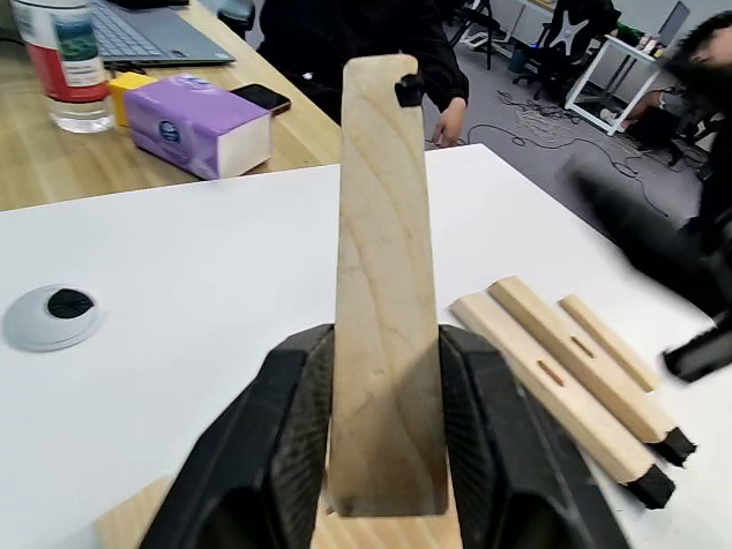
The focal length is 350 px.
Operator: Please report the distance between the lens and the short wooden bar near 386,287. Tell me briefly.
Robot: Roughly 96 millimeters from the viewpoint.
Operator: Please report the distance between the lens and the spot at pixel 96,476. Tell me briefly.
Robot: Roughly 202 millimeters from the viewpoint.
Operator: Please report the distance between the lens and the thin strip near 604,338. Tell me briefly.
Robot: Roughly 386 millimeters from the viewpoint.
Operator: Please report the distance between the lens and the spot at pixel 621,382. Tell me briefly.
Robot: Roughly 327 millimeters from the viewpoint.
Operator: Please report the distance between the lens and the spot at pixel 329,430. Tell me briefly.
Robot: Roughly 83 millimeters from the viewpoint.
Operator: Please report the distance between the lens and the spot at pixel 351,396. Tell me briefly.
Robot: Roughly 85 millimeters from the viewpoint.
